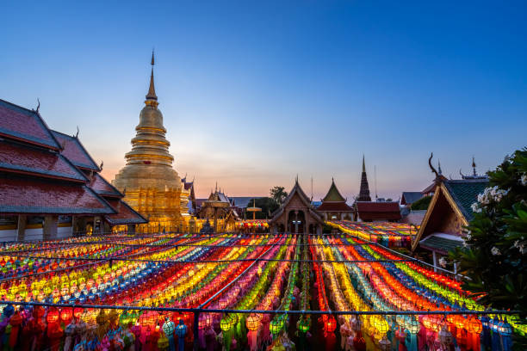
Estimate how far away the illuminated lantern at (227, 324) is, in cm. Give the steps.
Endpoints: (227, 315), (226, 331)
Real span ≈ 24.5 cm
Span in pixels = √((227 - 226)² + (331 - 315)²) = 16 px
Focal length ≈ 260 px
Depth = focal length · real span / span in pixels = 260 · 24.5 / 16 = 398.1 cm
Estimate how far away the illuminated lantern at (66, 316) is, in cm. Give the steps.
Endpoints: (66, 307), (66, 325)
Real span ≈ 31.0 cm
Span in pixels = 325 - 307 = 18 px
Depth = focal length · real span / span in pixels = 260 · 31.0 / 18 = 447.8 cm
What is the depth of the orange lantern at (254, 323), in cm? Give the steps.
Endpoints: (253, 313), (253, 330)
Real span ≈ 27.2 cm
Span in pixels = 330 - 313 = 17 px
Depth = focal length · real span / span in pixels = 260 · 27.2 / 17 = 416.0 cm
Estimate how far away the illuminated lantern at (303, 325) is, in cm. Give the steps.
Endpoints: (303, 315), (303, 333)
Real span ≈ 28.0 cm
Span in pixels = 333 - 315 = 18 px
Depth = focal length · real span / span in pixels = 260 · 28.0 / 18 = 404.4 cm
